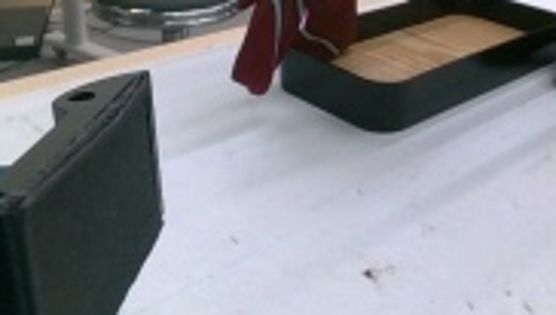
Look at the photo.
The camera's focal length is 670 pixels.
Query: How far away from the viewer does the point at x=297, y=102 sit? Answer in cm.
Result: 39.2cm from the camera.
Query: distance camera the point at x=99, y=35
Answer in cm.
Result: Roughly 218.7cm.
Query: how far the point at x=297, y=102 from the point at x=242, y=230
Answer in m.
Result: Somewhere around 0.129m.
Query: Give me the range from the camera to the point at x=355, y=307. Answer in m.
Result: It's about 0.242m away.
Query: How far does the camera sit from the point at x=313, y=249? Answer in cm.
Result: The camera is 27.1cm from the point at x=313, y=249.
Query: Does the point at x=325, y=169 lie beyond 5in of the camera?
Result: yes
